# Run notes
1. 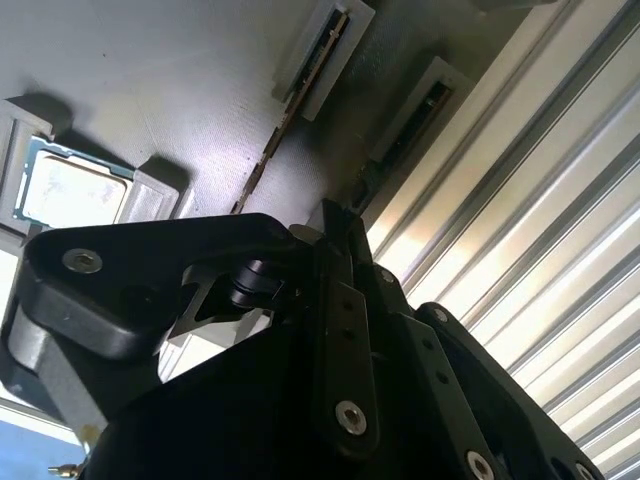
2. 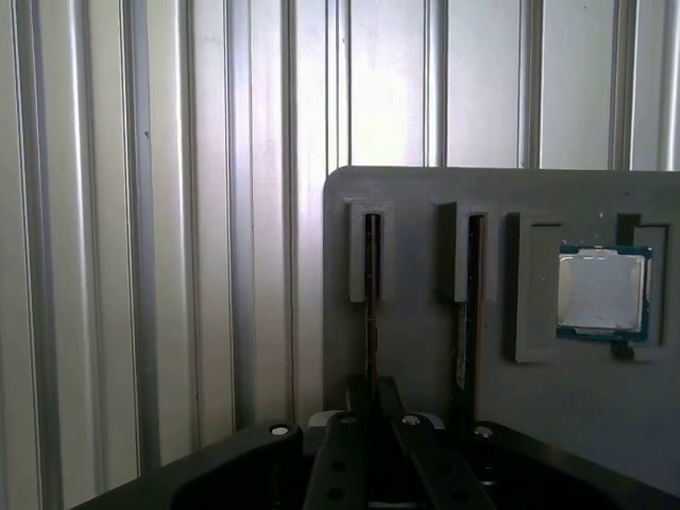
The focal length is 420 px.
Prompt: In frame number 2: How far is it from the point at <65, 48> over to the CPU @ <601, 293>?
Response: The Euclidean distance from the point at <65, 48> to the CPU @ <601, 293> measures 228 mm.

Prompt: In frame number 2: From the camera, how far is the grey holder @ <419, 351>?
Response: The grey holder @ <419, 351> sits 166 mm from the camera.

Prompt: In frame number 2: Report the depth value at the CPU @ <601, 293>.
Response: Along the camera's viewing axis, the CPU @ <601, 293> is 159 mm out.

